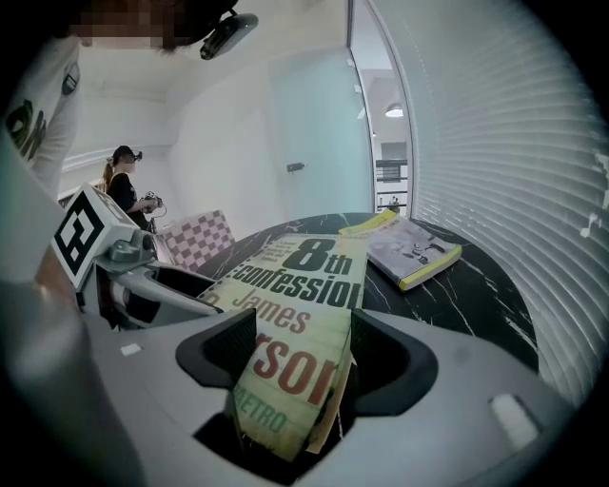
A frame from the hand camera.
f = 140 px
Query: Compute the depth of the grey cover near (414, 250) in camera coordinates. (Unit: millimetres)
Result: The distance from the camera to the grey cover near (414, 250) is 262 mm.
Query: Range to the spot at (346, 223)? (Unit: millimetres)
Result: The distance between the lens and the spot at (346, 223) is 516 mm.
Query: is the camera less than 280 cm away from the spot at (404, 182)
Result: yes
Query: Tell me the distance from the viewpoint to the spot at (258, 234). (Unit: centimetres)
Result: From the lens, the spot at (258, 234) is about 57.3 cm away.
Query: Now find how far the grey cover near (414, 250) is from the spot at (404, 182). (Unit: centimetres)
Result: The estimated distance from the grey cover near (414, 250) to the spot at (404, 182) is 198.9 cm.
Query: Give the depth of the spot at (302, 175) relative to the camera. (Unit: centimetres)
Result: Looking through the camera, the spot at (302, 175) is about 153.3 cm away.
